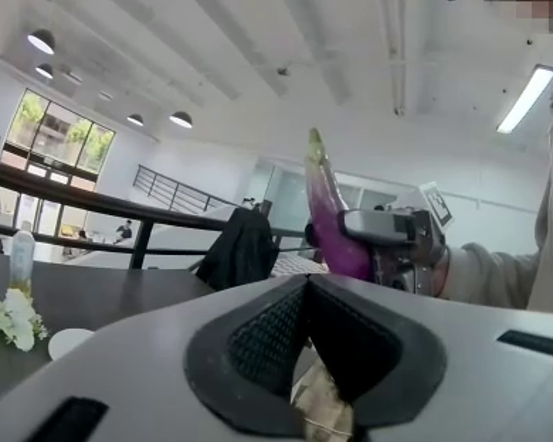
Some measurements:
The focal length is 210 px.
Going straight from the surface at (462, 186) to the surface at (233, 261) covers 11.0 feet.
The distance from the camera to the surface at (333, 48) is 7.6 feet.
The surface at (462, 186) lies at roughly 8.2 feet from the camera.
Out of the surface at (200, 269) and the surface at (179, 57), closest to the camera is the surface at (200, 269).
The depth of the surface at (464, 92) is 6.2 feet.
